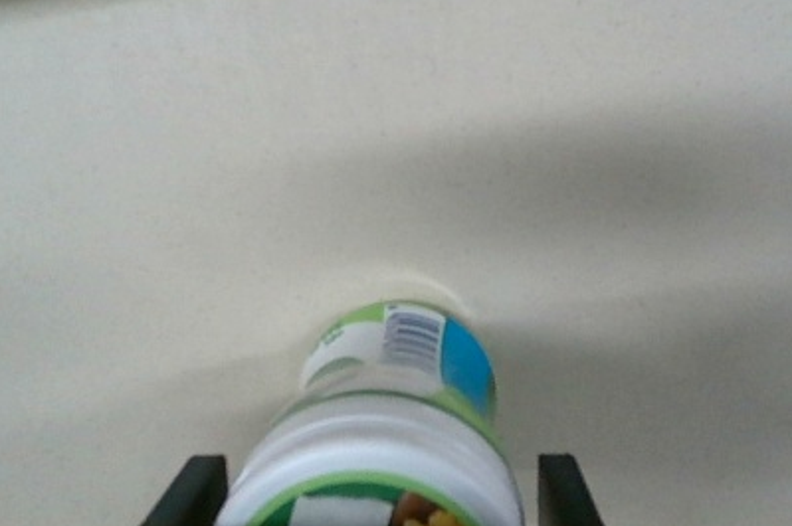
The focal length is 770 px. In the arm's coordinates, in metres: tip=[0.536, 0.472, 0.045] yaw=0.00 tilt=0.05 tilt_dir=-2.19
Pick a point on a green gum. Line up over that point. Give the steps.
Green gum: at (377, 503)
Where the gripper would land: (385, 478)
Gap right in the image: about 0.003 m
Gap up in the image: about 0.014 m, after correcting for the viewing angle (in raw pixels, the point is below the landing spot)
Image right, in the arm's axes = (cos(yaw), sin(yaw)) = (cos(0.00), sin(0.00)) = (1.000, 0.000)
Image up, in the arm's axes = (-sin(yaw), cos(yaw)) = (0.000, 1.000)
Move = gap right * image right + gap up * image up = 0.003 * (1.000, 0.000) + 0.014 * (0.000, 1.000) = (0.003, 0.014) m
New position = tip + move = (0.536, 0.472) + (0.003, 0.014) = (0.539, 0.486) m
Length of the move = sqrt(0.003^2 + 0.014^2) = 0.014 m
Lined up before the move (within 0.02 m)? 0.014 < 0.02, so yes
